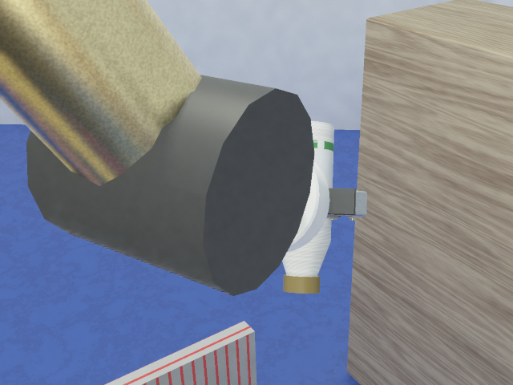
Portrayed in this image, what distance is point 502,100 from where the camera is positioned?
1.147 meters

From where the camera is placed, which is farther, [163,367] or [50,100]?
[163,367]

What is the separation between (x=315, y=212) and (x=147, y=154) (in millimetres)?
174

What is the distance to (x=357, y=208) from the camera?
1.353 feet

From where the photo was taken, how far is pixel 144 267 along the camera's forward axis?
2.425 meters

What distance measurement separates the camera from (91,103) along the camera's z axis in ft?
0.611

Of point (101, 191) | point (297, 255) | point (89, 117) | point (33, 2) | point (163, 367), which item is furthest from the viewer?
point (163, 367)

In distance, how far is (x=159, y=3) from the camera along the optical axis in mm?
3321

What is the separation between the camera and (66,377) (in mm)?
1924

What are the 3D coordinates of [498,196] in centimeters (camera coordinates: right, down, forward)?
(47.8, 0.9, 122.0)

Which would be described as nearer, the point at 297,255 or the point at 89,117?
the point at 89,117

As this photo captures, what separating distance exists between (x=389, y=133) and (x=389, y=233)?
0.854 feet

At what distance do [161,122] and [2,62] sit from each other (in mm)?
49

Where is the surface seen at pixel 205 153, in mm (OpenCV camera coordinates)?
(-16, -12, 189)

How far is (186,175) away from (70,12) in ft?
0.187

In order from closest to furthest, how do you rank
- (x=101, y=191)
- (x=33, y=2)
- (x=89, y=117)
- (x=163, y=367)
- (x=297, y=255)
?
1. (x=33, y=2)
2. (x=89, y=117)
3. (x=101, y=191)
4. (x=297, y=255)
5. (x=163, y=367)

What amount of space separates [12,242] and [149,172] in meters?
2.619

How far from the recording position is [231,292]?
21.4 cm

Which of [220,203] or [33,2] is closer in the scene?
[33,2]

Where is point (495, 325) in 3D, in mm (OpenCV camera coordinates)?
(513, 284, 1326)

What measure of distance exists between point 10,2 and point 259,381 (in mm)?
1832

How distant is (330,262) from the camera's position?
241.6 centimetres

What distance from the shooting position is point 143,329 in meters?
2.109
